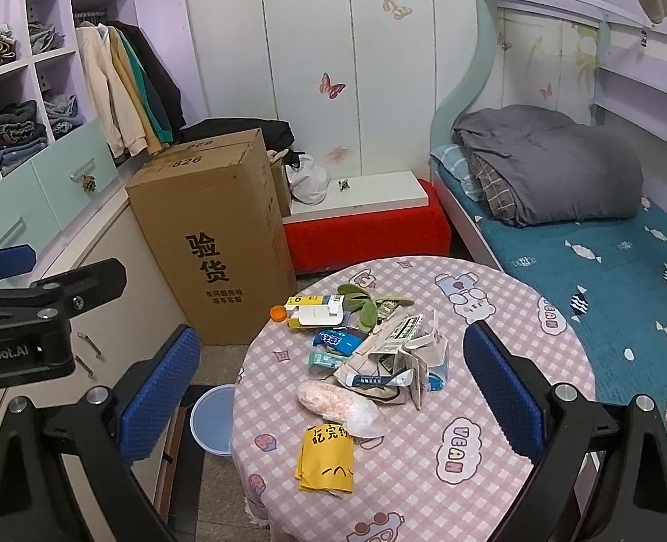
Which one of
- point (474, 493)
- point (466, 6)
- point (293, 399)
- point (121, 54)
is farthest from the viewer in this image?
point (466, 6)

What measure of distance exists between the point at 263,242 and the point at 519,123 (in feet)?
4.140

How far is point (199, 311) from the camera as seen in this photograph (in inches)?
49.77

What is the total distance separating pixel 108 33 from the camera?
2.416 feet

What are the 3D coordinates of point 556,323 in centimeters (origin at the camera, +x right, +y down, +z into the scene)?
(38.4, 10.3, 46.9)

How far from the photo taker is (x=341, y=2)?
3.560 feet

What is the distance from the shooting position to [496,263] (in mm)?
1050

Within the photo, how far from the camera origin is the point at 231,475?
948 mm

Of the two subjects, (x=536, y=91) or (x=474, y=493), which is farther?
(x=536, y=91)

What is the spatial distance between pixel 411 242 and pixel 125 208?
1217mm

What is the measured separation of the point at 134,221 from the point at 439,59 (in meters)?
1.494

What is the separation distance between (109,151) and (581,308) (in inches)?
64.84

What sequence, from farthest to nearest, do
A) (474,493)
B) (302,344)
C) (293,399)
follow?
(302,344) → (293,399) → (474,493)

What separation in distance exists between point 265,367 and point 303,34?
1.382 meters

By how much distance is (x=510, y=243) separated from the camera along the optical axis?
1.056m

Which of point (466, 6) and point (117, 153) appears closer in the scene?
point (117, 153)

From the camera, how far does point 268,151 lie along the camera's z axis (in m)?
1.261

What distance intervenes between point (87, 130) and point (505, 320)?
125.6 cm

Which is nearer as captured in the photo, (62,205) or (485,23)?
(62,205)

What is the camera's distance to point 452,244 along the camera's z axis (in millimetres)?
1675

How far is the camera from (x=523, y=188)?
1022 millimetres

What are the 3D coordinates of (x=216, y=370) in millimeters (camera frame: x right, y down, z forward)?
(-498, 439, 1307)

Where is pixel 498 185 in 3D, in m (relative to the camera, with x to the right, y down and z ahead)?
(0.616, -0.303, 1.082)
